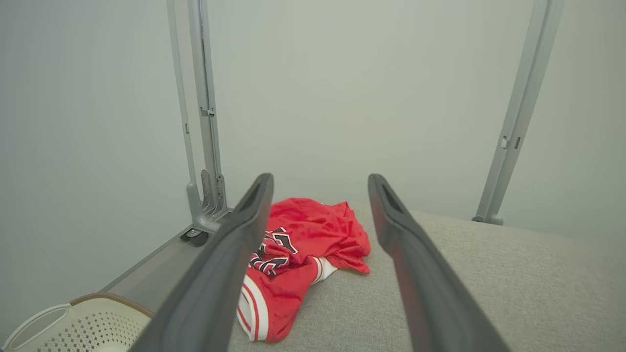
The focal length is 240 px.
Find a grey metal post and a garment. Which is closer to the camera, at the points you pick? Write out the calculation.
Grey metal post: at (542, 45), depth ≈ 58.6 cm
Garment: at (316, 242), depth ≈ 36.2 cm
Compare the depths: 36.2 < 58.6
Closer to the camera: garment
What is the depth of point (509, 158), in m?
0.691
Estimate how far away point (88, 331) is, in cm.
51.1
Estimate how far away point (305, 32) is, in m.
0.733
